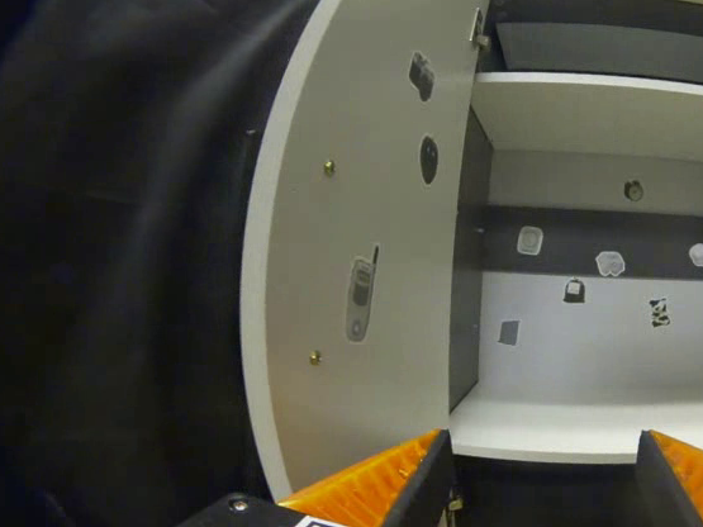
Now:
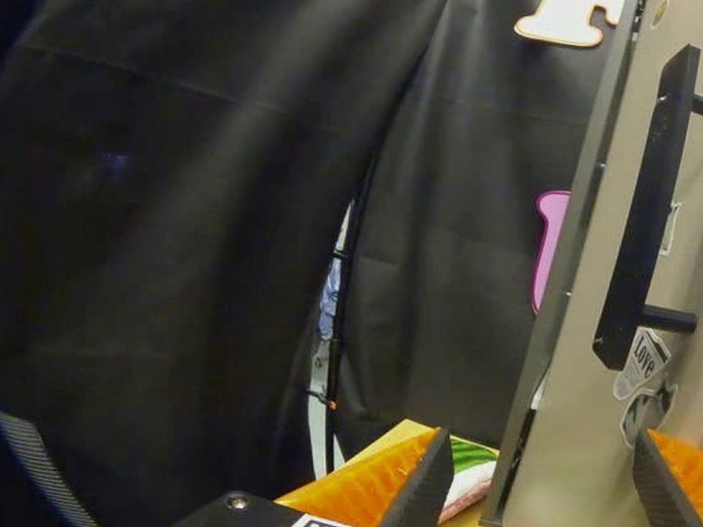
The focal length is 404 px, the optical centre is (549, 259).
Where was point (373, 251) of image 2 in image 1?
hidden
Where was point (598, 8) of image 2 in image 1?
hidden
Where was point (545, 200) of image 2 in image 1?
hidden
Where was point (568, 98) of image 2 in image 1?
hidden
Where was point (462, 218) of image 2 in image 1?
hidden
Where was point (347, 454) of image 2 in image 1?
hidden
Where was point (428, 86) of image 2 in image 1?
hidden
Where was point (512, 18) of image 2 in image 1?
hidden
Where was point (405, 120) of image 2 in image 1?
hidden
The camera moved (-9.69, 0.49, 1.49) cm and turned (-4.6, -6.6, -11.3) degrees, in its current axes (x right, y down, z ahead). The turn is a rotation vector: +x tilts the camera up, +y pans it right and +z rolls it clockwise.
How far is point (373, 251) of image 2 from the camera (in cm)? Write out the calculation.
Match in image 1: hidden, so can't triangulate
Depth by eye ≈ 69.3 cm
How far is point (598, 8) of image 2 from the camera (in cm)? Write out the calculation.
Match in image 1: hidden, so can't triangulate
Depth by eye ≈ 66.7 cm
